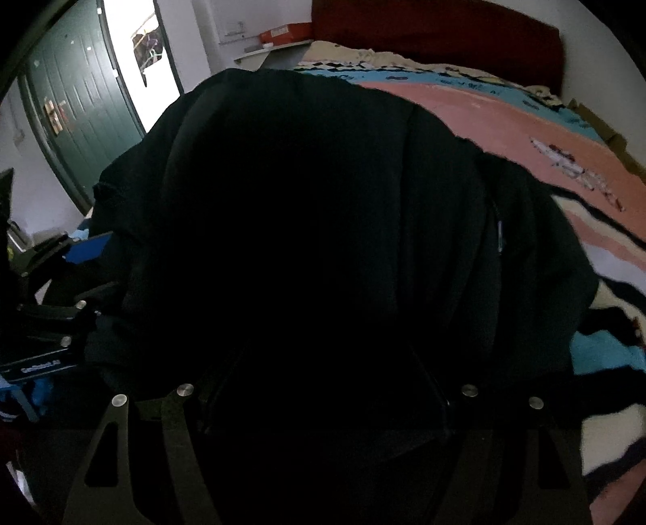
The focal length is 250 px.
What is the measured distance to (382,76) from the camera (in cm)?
71.2

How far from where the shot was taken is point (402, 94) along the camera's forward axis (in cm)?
52.2

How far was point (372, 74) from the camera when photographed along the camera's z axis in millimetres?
741

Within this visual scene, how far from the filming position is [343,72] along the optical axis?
0.795 m

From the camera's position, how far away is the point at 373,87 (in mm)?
590

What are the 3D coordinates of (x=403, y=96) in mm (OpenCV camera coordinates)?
(200, -474, 513)

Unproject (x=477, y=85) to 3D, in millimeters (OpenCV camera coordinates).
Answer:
(595, -760, 643)

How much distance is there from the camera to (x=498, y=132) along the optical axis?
0.379 meters

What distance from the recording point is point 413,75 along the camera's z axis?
2.317 ft

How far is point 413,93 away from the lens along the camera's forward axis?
52.7 centimetres

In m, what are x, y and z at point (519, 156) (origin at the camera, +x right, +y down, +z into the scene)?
(0.347, -0.216, 0.315)

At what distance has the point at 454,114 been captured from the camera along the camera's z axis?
43.1 centimetres

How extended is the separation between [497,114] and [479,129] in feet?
0.715
